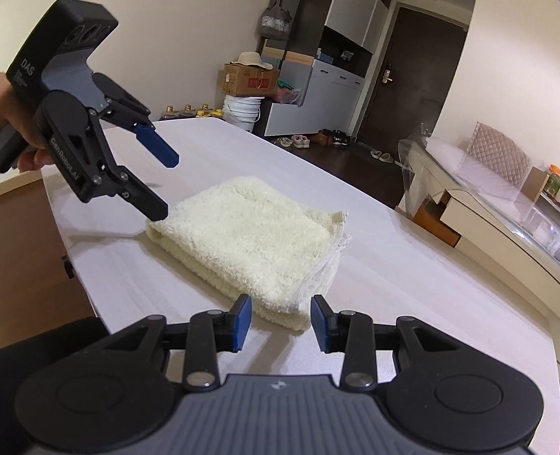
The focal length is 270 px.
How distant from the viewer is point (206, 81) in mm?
1839

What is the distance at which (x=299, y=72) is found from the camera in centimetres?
219.8

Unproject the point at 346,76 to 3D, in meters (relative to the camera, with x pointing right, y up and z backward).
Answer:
(0.741, 1.696, -2.604)

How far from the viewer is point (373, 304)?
0.672ft

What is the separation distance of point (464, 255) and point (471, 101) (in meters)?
1.581

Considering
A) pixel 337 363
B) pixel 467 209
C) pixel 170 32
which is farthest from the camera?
pixel 170 32

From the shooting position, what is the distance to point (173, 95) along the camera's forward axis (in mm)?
1691

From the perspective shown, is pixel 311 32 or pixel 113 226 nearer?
pixel 113 226

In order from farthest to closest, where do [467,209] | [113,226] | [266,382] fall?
[467,209] > [113,226] > [266,382]

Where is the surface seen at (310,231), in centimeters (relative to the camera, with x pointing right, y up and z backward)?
(2.5, -0.4, -22.2)

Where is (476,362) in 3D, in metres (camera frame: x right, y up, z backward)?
(0.053, -0.035, -0.051)

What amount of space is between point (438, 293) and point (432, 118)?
3.190m

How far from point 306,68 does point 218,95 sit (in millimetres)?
837

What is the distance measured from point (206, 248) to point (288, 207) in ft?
0.320

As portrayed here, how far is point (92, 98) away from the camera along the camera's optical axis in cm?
15.4

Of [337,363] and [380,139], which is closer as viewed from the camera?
[337,363]

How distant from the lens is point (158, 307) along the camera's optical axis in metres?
0.155

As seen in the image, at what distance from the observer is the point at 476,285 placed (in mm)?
271

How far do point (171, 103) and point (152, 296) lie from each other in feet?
6.459

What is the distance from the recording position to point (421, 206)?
0.426 metres

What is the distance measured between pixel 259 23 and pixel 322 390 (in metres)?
2.507

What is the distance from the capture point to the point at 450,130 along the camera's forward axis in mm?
1433
